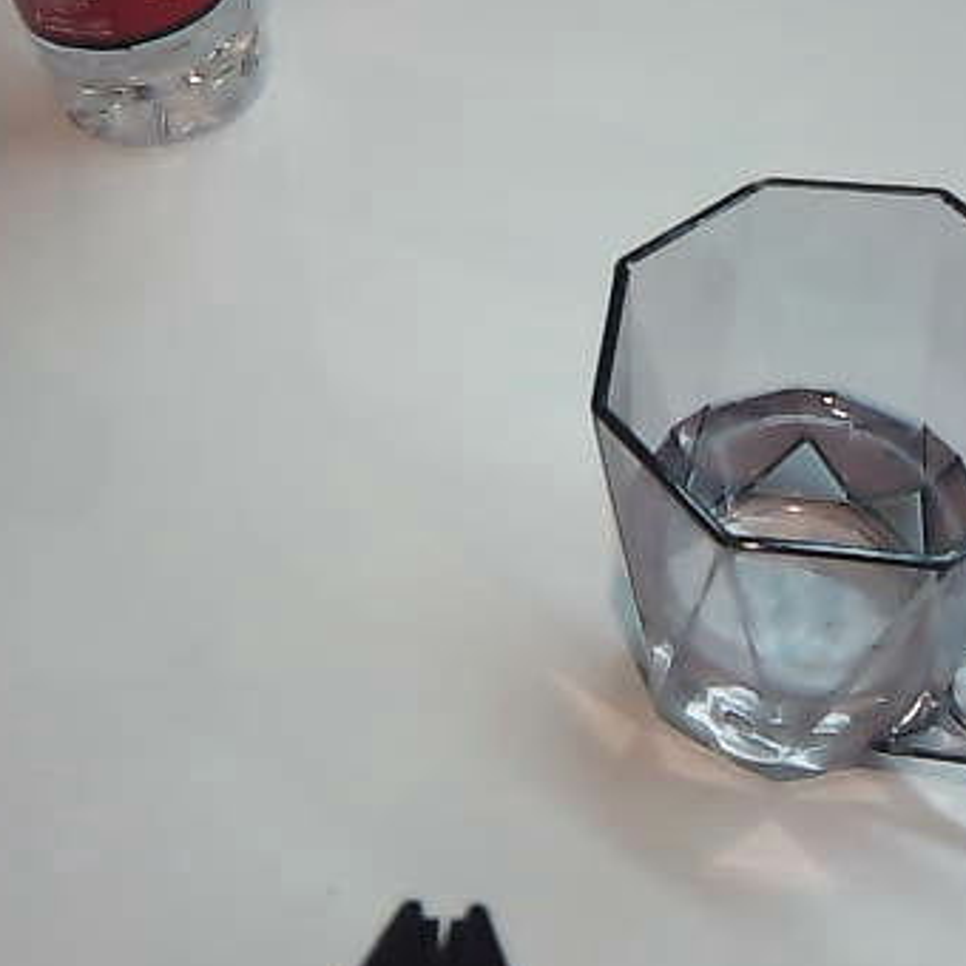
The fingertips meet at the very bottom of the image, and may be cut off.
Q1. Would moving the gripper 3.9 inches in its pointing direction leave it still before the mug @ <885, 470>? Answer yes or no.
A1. yes

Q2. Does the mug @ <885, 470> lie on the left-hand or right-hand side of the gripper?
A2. right

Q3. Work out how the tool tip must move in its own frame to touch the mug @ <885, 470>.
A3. 2.8 inches right, 2.5 inches down and 6.8 inches forward

